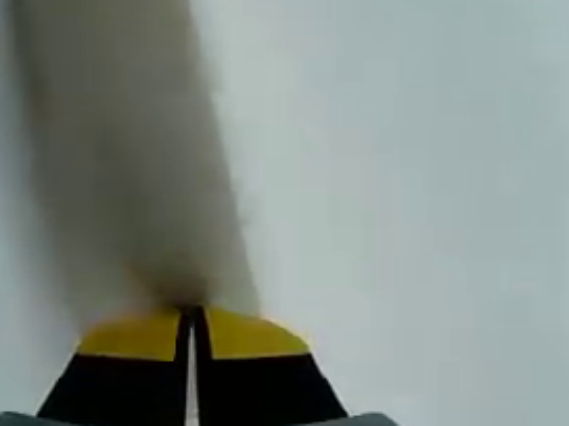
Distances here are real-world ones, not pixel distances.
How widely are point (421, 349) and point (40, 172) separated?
173 mm

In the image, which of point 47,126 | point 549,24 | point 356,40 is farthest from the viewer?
point 549,24

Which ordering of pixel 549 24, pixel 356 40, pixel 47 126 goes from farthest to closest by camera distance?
pixel 549 24
pixel 356 40
pixel 47 126

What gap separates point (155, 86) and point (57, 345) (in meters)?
0.106

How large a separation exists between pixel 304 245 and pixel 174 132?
0.207ft

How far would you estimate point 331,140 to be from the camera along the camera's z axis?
0.162 m

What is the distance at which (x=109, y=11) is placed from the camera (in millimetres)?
139

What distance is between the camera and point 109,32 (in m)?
0.140

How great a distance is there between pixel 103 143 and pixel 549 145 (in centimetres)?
20.4

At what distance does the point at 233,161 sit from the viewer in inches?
6.15

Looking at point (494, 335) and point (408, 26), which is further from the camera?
point (494, 335)

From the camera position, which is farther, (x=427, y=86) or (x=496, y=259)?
(x=496, y=259)

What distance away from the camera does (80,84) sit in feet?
0.458

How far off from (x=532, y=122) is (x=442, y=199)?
65mm

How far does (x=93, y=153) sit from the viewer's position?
0.144 m

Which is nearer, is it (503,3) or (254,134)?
(254,134)

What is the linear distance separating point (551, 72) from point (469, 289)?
0.113m

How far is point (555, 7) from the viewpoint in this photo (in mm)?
188

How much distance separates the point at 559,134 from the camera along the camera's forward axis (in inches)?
7.70

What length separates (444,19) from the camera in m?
0.170

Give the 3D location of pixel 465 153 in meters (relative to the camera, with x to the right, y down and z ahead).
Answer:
(0.079, -0.022, 0.179)

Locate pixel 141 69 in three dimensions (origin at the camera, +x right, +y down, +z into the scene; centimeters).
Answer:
(-5.0, -5.0, 14.4)

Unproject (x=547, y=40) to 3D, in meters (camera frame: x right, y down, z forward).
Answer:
(0.141, -0.076, 0.188)
